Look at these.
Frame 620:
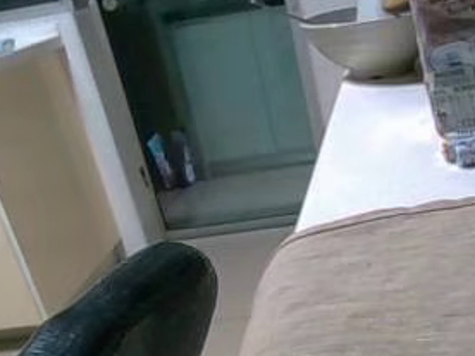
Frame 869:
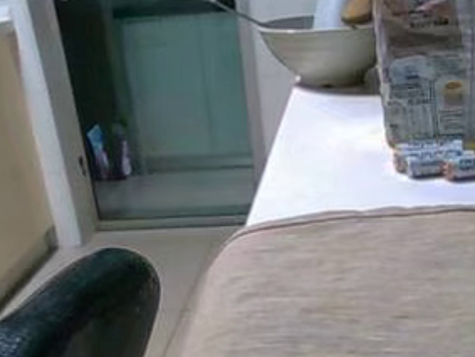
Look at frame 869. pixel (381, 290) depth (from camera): 28 cm
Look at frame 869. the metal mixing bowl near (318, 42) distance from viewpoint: 67 cm
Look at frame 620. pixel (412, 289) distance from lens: 29 cm
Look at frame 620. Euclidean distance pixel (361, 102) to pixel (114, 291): 57 cm
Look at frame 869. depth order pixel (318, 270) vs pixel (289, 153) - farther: Pixel (289, 153)
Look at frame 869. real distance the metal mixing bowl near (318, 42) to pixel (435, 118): 23 cm
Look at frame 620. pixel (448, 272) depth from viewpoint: 29 cm
